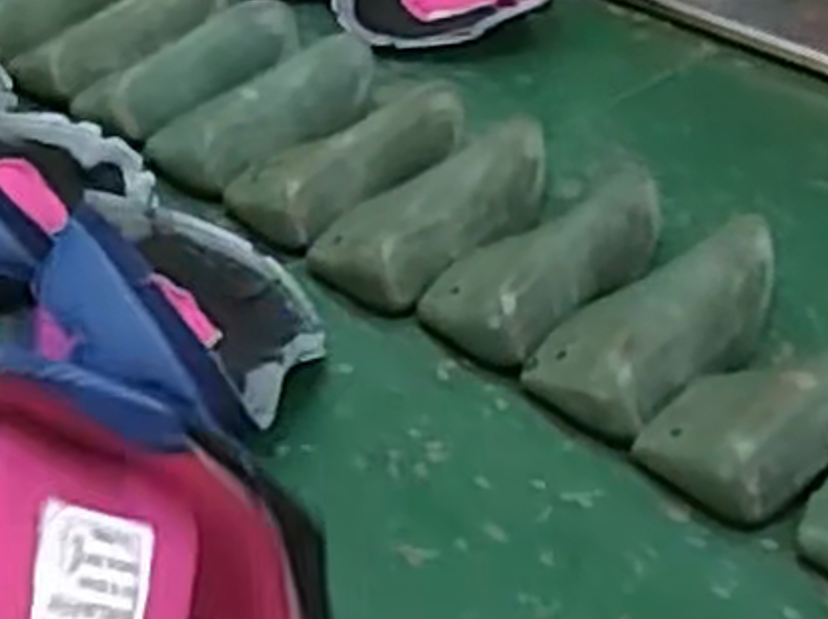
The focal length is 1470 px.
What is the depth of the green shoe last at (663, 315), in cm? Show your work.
Endpoints: (527, 393), (767, 222)
Actual size ~ 17.1 cm
Apparent size = sqrt((767 - 527)**2 + (393 - 222)**2) = 295 px
Distance from the camera = focal length * actual size / apparent size = 1470 * 17.1 / 295 = 85.2 cm
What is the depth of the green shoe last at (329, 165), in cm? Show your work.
Endpoints: (247, 229), (455, 91)
Actual size ~ 17.3 cm
Apparent size = sqrt((455 - 247)**2 + (229 - 91)**2) = 250 px
Distance from the camera = focal length * actual size / apparent size = 1470 * 17.3 / 250 = 101.7 cm
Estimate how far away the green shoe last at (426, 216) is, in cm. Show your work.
Endpoints: (320, 280), (539, 123)
Actual size ~ 17.6 cm
Apparent size = sqrt((539 - 320)**2 + (280 - 123)**2) = 269 px
Distance from the camera = focal length * actual size / apparent size = 1470 * 17.6 / 269 = 96.2 cm
